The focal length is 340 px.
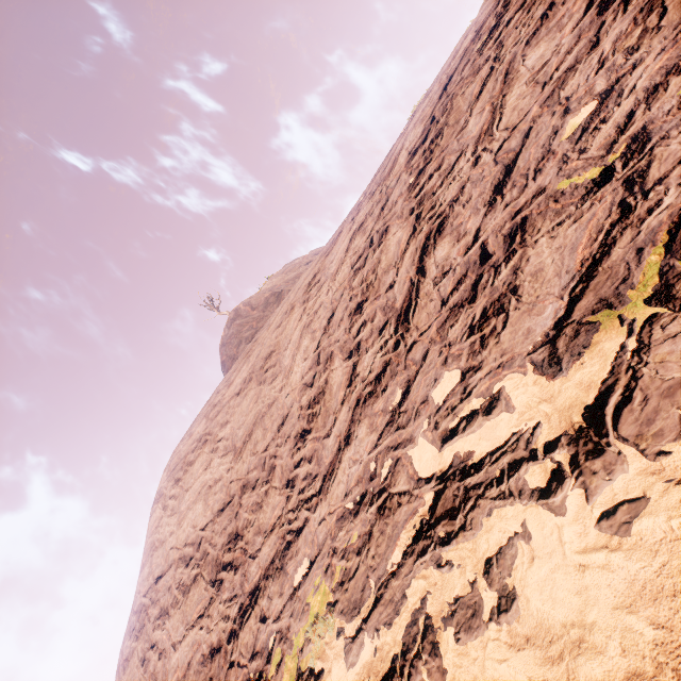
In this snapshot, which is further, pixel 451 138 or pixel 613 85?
pixel 451 138

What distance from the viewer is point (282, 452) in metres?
8.00

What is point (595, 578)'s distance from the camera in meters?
1.44

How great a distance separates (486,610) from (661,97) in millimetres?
3887

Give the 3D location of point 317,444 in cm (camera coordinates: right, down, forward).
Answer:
(-45, 206, 676)

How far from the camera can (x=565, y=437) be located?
6.56 feet

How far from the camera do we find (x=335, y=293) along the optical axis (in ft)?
28.9

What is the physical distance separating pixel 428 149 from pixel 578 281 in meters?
5.74

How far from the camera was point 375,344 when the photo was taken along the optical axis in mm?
6094

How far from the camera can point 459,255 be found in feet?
15.3

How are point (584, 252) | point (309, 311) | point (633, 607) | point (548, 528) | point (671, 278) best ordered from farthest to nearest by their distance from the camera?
point (309, 311)
point (584, 252)
point (671, 278)
point (548, 528)
point (633, 607)

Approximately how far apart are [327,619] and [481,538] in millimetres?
2407

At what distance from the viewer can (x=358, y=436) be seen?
17.7 feet

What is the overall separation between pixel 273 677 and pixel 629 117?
7.09 metres

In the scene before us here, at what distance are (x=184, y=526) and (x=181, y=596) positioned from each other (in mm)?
2206

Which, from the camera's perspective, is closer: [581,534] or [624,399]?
[581,534]

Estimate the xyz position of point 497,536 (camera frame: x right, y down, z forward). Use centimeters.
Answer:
(96, 119, 207)

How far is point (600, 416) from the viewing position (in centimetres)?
187

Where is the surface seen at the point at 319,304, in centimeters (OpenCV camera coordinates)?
(-58, -99, 948)

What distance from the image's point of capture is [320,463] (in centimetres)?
627

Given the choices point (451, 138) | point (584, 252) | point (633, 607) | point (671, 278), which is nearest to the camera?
point (633, 607)

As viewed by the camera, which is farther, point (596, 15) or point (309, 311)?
point (309, 311)

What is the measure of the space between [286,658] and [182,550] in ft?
22.8
